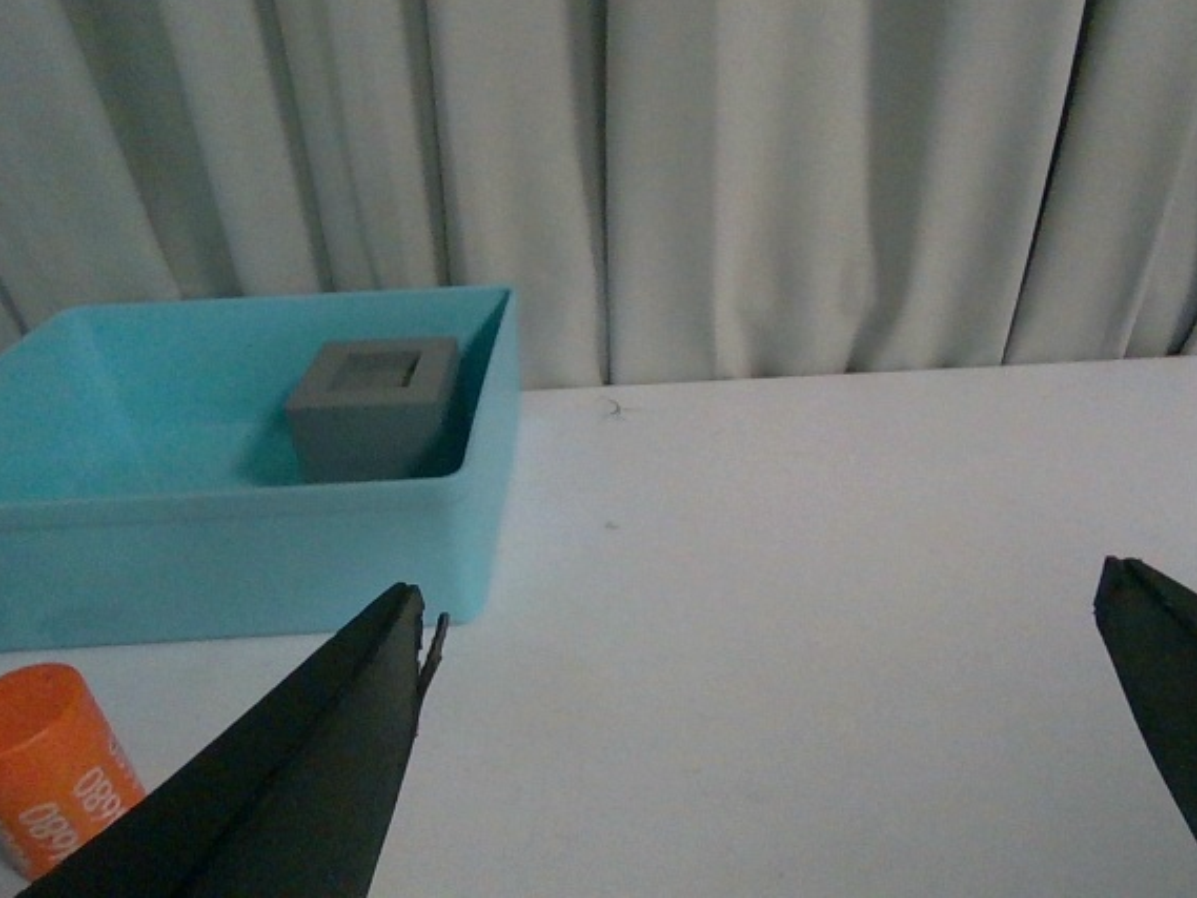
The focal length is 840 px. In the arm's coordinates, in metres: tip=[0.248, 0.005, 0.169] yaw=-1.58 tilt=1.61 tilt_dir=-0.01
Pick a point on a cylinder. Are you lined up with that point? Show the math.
Cylinder: at (59, 774)
Spot straight below the gripper: below the image
Gap right in the image ≈ -0.240 m
Gap up in the image ≈ 0.133 m
Image right, in the arm's axes = (cos(yaw), sin(yaw)) = (cos(-1.58), sin(-1.58)) = (-0.009, -1.000)
Image up, in the arm's axes = (-sin(yaw), cos(yaw)) = (1.000, -0.009)
Move = gap right × image right + gap up × image up = -0.240 × (-0.009, -1.000) + 0.133 × (1.000, -0.009) = (0.135, 0.239) m
Target = tip + move = (0.248, 0.005) + (0.135, 0.239) = (0.383, 0.244) m
Length of the move = √(0.135² + 0.239²) = 0.274 m
Lined up (within 0.02 m)? 0.274 ≥ 0.02, so no
